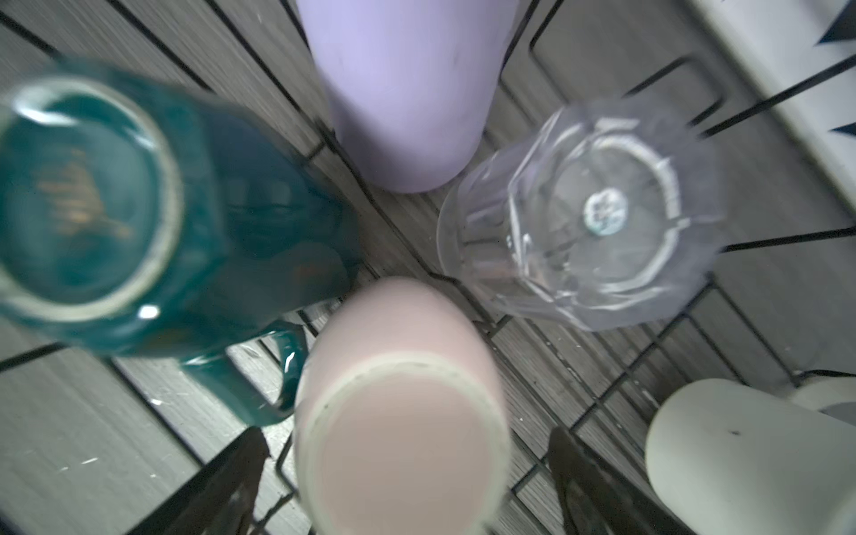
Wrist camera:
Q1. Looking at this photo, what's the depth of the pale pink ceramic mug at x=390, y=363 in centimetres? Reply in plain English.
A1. The camera is 7.5 centimetres from the pale pink ceramic mug at x=390, y=363.

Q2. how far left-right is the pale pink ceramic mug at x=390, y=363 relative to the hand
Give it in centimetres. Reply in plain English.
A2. Roughly 0.3 centimetres left for the pale pink ceramic mug at x=390, y=363.

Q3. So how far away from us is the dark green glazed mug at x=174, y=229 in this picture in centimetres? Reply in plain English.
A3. Around 6.1 centimetres.

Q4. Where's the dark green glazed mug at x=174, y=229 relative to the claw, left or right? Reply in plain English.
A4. Left.

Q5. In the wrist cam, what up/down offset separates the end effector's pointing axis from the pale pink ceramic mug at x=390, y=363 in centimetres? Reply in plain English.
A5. Estimate: 3.5 centimetres up.

